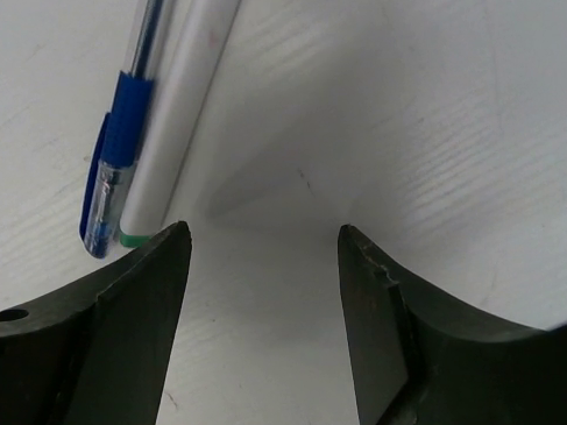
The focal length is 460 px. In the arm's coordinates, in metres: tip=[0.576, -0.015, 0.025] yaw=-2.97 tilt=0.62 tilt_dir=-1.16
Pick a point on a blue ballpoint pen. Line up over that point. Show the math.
Blue ballpoint pen: at (120, 135)
Where the gripper would land: (267, 228)
Offset right in the picture: about -0.044 m
Offset up in the picture: about 0.032 m
Picture right, in the arm's axes = (cos(yaw), sin(yaw)) = (cos(-2.97), sin(-2.97)) = (-0.985, -0.171)
Picture up, in the arm's axes = (-sin(yaw), cos(yaw)) = (0.171, -0.985)
Move = offset right * picture right + offset up * picture up = -0.044 * (-0.985, -0.171) + 0.032 * (0.171, -0.985) = (0.049, -0.024) m
New position = tip + move = (0.576, -0.015) + (0.049, -0.024) = (0.625, -0.039) m
Distance to move = sqrt(0.049^2 + (-0.024)^2) = 0.055 m
Lined up to begin with (within 0.02 m)? 0.055 >= 0.02, so no
